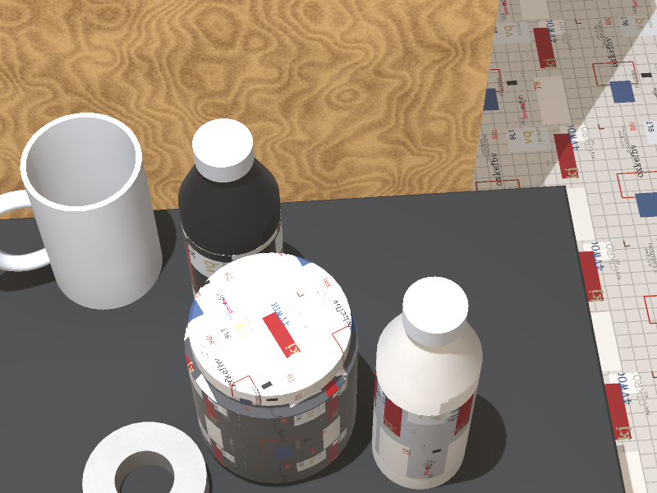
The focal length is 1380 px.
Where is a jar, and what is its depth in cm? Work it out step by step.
Location: (273, 366)
Opposite edges: (188, 368), (356, 368)
Apparent size = 356 - 188 = 168 px
Physical size ≈ 8.5 cm
Distance from the camera = focal length * physical size / apparent size = 1380 * 8.5 / 168 = 69.8 cm
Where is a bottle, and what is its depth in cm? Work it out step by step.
Location: (227, 201)
Opposite edges: (180, 212), (279, 195)
Apparent size = sqrt((279 - 180)^2 + (212 - 195)^2) = 100 px
Physical size ≈ 5.2 cm
Distance from the camera = focal length * physical size / apparent size = 1380 * 5.2 / 100 = 71.8 cm
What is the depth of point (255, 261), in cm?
70.6
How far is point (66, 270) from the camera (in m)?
0.79
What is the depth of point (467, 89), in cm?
122.6
